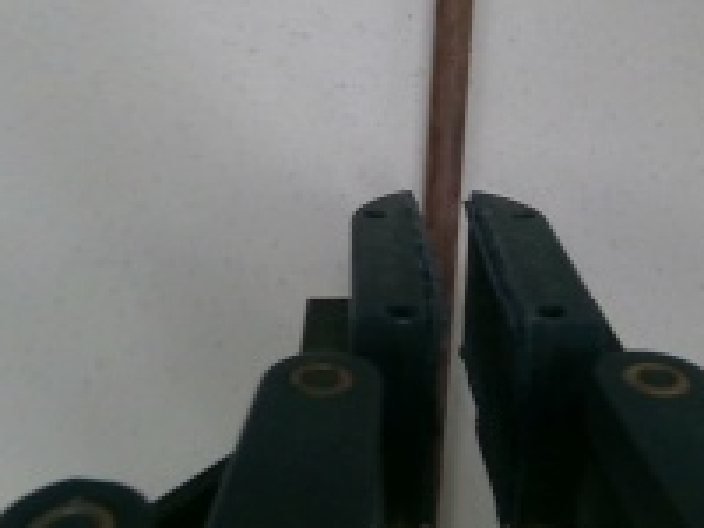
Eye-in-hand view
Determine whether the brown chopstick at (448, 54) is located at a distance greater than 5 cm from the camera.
Yes.
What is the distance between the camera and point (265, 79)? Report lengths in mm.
134
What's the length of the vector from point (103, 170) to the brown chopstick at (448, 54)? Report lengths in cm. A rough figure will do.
6
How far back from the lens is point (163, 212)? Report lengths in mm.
134
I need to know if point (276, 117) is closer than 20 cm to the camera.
Yes.
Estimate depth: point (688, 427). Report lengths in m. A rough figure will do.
0.06
